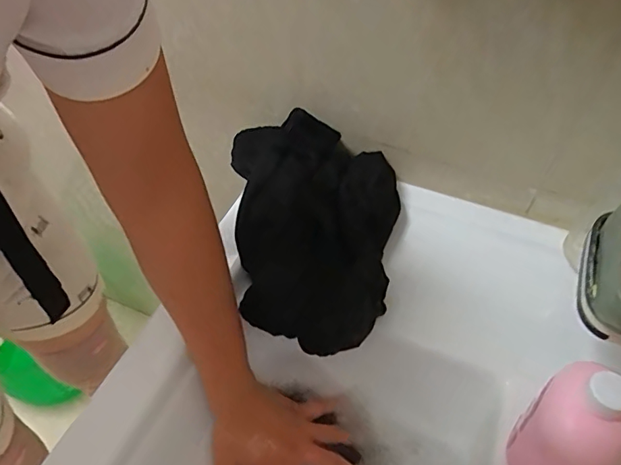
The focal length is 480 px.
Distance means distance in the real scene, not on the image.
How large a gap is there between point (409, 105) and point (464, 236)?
0.171 metres

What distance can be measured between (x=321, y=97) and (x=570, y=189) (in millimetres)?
296

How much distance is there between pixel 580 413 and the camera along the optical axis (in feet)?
1.121

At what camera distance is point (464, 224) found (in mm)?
580

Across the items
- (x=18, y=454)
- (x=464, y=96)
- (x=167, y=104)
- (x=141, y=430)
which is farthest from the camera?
(x=18, y=454)

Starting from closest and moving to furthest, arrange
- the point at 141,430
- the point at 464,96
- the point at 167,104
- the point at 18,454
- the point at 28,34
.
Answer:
1. the point at 28,34
2. the point at 167,104
3. the point at 141,430
4. the point at 464,96
5. the point at 18,454

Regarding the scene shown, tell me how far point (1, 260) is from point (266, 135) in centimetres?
31.1

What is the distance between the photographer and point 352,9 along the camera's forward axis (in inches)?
19.17

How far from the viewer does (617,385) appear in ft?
1.083

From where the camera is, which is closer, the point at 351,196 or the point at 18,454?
the point at 351,196

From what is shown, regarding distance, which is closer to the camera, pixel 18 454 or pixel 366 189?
pixel 366 189

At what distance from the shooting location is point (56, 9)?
9.87 inches

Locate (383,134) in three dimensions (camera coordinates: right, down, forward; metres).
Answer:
(0.087, -0.118, 0.577)

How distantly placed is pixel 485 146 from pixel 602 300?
8.34 inches

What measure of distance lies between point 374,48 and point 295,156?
14.3cm

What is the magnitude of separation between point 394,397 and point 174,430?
0.236 metres

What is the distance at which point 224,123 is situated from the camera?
0.638 metres

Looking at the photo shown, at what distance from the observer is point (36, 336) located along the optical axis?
0.664 meters

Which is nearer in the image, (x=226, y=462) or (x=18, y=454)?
(x=226, y=462)

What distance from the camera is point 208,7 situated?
0.548 meters

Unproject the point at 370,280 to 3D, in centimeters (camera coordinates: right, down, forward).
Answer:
(6.3, 5.0, 50.5)

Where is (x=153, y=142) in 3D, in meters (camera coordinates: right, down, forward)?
(-0.117, -0.067, 0.360)

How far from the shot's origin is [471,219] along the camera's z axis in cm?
57.9
